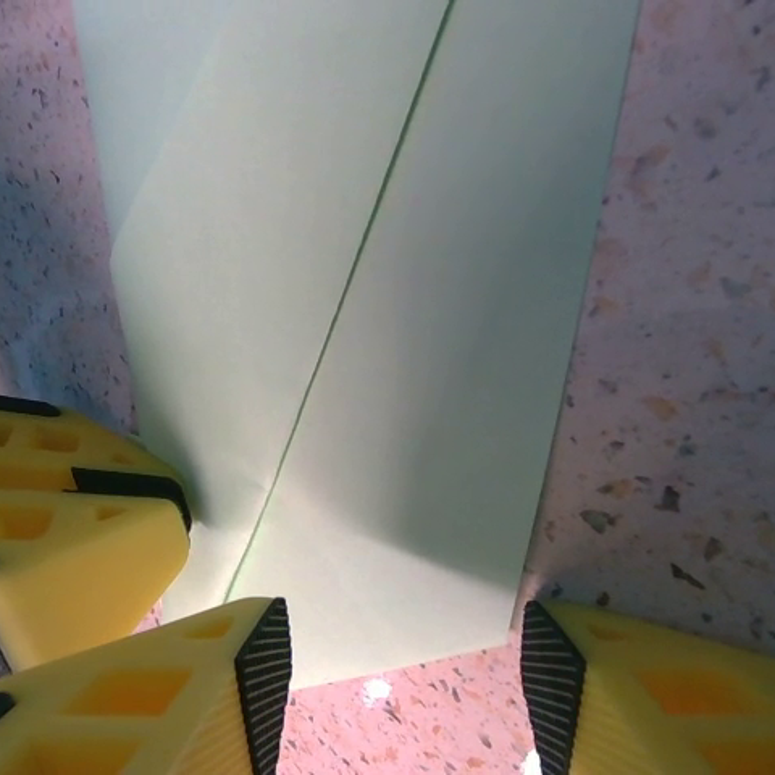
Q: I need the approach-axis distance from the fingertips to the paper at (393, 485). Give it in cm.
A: 1.7 cm
